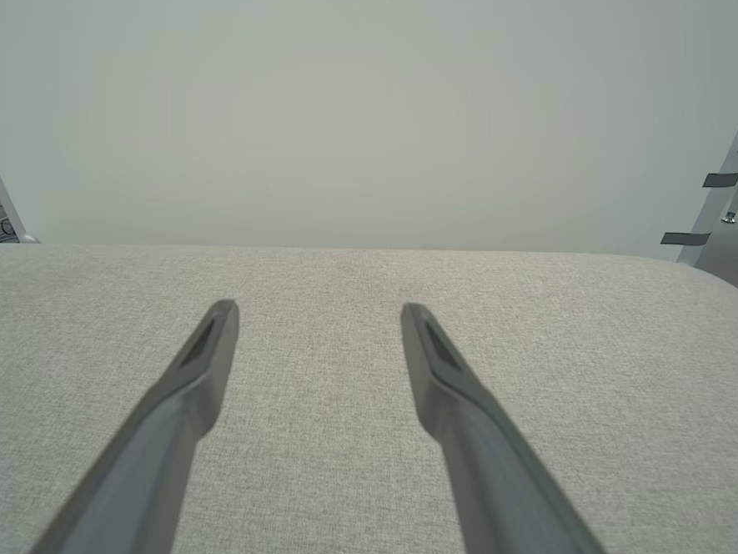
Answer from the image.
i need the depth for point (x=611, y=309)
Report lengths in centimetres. 38.5
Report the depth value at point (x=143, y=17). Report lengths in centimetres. 52.3
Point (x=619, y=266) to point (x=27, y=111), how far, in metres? 0.883
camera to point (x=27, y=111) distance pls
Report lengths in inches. 23.5
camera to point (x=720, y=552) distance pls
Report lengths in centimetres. 21.7
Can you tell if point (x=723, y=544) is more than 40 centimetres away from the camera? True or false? false
